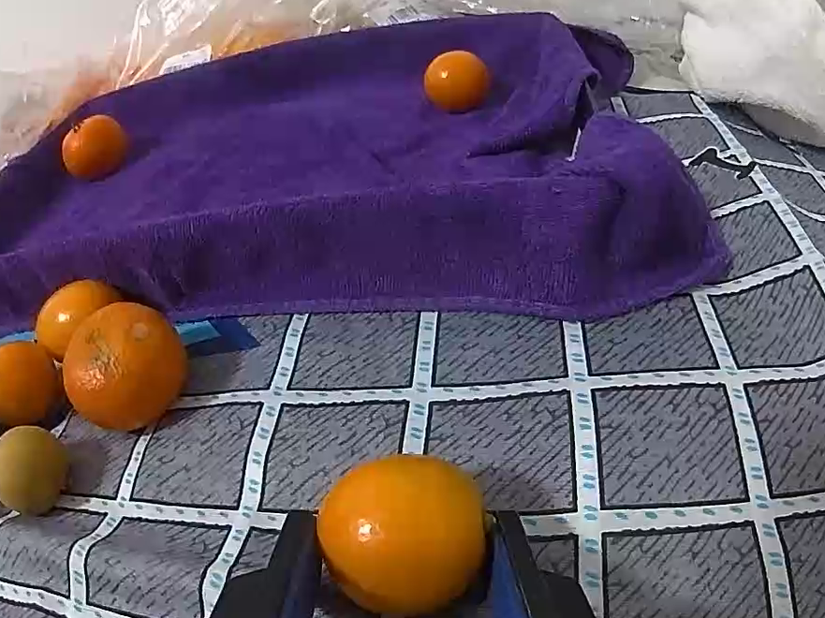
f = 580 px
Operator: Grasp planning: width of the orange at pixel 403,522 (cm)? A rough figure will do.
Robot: 3 cm
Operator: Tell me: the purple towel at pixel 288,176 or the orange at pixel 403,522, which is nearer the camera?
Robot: the orange
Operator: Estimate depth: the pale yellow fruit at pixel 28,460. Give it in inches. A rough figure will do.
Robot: 6 in
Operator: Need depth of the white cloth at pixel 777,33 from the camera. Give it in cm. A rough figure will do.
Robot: 18 cm
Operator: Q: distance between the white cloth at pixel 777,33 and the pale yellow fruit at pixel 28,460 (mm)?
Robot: 333 mm
